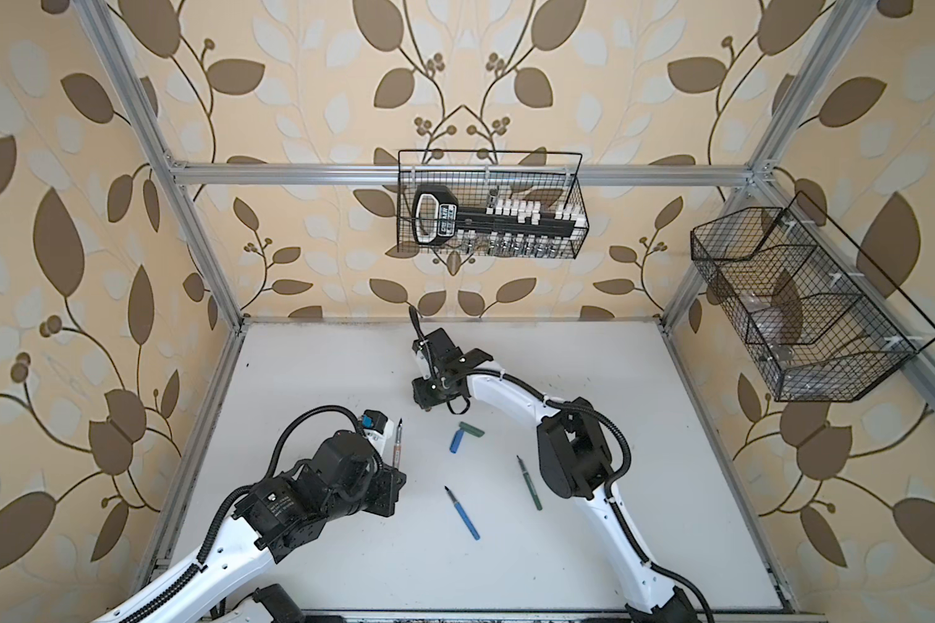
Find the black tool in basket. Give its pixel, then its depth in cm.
(438, 216), 84.6 cm
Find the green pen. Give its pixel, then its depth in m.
(539, 507), 0.899 m
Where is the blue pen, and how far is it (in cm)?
(463, 514), 88.5 cm
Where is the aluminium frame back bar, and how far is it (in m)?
(179, 173), 0.930 m
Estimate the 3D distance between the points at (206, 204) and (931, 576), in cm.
139.2
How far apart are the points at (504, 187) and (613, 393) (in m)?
0.54
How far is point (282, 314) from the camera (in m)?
1.26
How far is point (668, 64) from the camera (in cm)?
79.4
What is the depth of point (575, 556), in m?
0.84
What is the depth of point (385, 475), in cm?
64.2
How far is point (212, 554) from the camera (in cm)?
47.4
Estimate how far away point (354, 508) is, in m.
0.61
